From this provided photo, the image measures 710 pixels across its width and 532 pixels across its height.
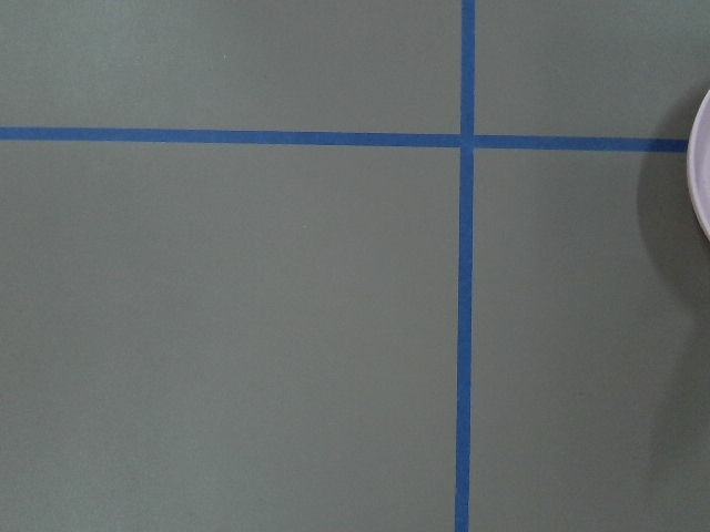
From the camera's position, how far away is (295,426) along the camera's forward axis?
1.246 feet

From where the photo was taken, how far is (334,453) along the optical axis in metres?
0.378

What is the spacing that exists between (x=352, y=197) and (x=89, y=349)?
0.749ft

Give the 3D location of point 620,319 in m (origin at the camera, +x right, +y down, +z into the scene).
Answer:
(0.194, 0.038, 0.375)

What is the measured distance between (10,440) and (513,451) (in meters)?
0.375

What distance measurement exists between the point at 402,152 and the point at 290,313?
14.6cm

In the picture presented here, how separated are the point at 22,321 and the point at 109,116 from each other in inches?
6.66

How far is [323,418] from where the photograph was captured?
37.9 centimetres

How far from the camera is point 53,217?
39.1 cm

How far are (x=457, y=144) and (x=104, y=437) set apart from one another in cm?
34.2

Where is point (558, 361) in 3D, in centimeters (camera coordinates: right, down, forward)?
(14.8, 6.8, 37.6)

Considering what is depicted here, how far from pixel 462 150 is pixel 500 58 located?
75mm

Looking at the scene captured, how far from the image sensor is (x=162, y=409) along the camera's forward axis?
1.258ft

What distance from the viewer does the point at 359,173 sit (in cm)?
38.6

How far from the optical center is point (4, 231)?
39.2cm

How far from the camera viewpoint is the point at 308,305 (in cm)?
38.3

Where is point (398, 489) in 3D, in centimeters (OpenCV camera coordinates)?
(3.2, 16.2, 37.6)

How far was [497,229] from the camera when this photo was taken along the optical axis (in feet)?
1.249
